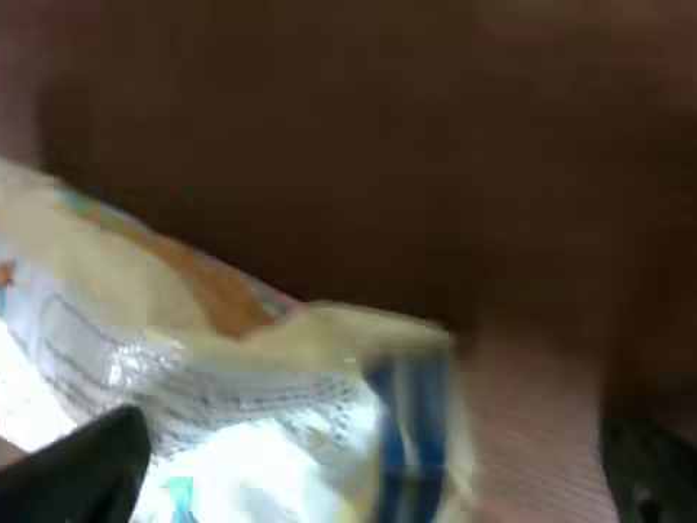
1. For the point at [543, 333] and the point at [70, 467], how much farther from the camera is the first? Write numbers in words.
Three centimetres
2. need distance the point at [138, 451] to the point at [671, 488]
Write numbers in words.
Nine centimetres
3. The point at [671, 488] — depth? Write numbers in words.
Seven centimetres
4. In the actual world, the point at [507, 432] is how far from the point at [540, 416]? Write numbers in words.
One centimetre
